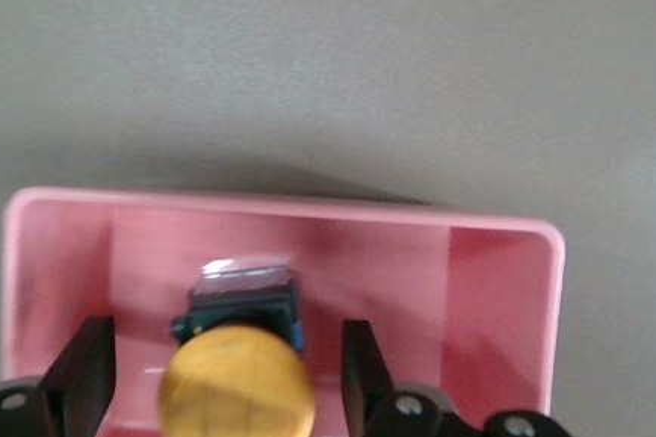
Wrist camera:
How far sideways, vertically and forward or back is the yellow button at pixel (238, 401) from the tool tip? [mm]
3 millimeters right, 1 millimeter down and 25 millimeters back
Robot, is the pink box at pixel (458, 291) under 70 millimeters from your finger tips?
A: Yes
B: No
B
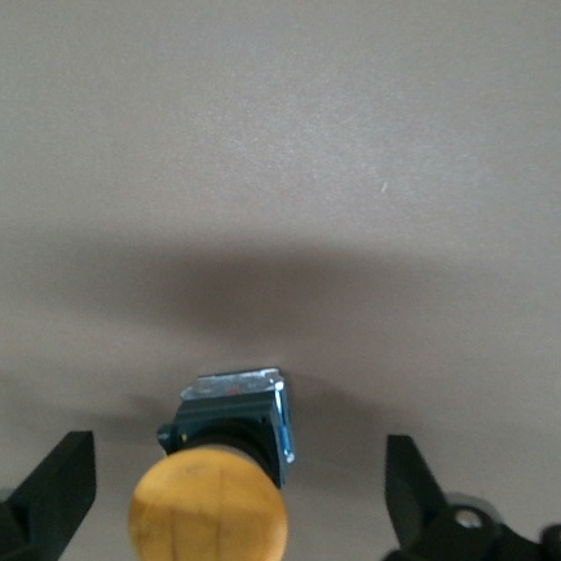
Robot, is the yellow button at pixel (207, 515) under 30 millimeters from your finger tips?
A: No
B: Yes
A
